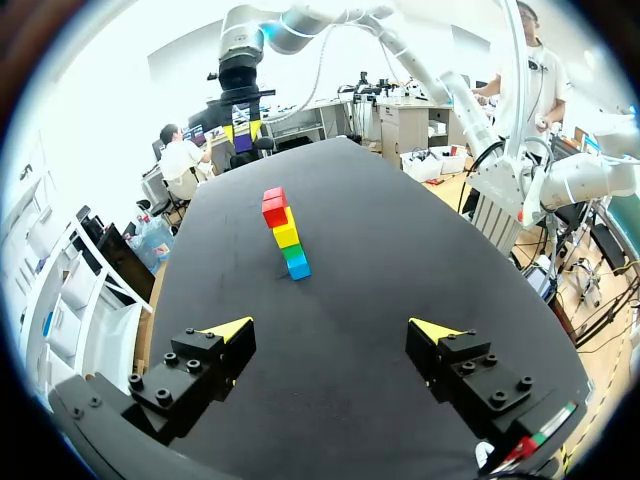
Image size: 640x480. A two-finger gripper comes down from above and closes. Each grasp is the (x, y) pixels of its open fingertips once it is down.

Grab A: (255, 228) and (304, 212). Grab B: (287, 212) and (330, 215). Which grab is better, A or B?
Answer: A

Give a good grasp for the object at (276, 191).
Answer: [[261, 226], [297, 214]]

